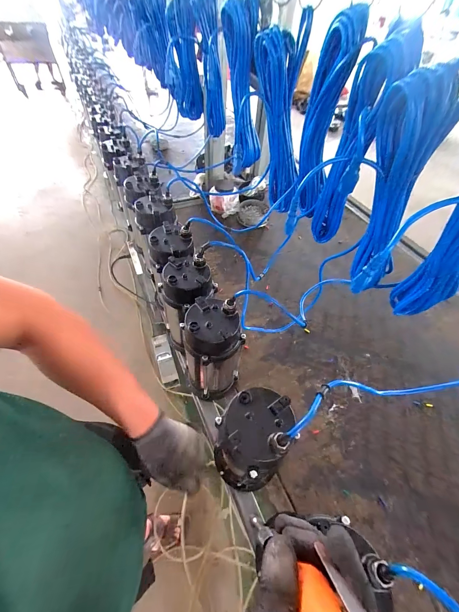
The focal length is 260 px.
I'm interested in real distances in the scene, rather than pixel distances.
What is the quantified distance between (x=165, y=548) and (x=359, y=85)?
1549 mm

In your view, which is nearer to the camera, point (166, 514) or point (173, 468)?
point (173, 468)

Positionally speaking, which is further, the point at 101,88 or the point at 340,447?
the point at 101,88

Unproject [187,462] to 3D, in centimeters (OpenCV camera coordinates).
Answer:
(-7.3, 27.2, 44.7)

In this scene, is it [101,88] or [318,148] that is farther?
[101,88]

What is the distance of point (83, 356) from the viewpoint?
369 millimetres

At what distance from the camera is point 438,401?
0.716 metres

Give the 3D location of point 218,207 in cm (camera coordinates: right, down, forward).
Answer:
(-4.8, -44.3, 115.6)

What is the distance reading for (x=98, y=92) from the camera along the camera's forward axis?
4.545 feet

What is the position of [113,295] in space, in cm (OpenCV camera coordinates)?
(-91.4, -7.9, 202.5)

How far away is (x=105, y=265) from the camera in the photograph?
6.804 feet

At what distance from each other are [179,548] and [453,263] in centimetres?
136.3

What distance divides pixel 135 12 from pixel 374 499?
2.109 meters

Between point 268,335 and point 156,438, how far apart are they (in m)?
0.488

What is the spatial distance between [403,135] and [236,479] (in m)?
0.671

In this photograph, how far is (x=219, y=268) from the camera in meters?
1.029

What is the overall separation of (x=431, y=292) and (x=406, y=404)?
0.429 metres

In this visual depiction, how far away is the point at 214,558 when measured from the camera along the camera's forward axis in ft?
3.596

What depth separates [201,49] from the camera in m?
0.827

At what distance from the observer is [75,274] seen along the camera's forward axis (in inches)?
83.53

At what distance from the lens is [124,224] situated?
2292mm

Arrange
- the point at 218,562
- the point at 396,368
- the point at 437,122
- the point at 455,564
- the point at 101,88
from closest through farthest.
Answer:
the point at 437,122
the point at 455,564
the point at 396,368
the point at 218,562
the point at 101,88

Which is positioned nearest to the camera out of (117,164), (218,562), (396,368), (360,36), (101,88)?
(360,36)
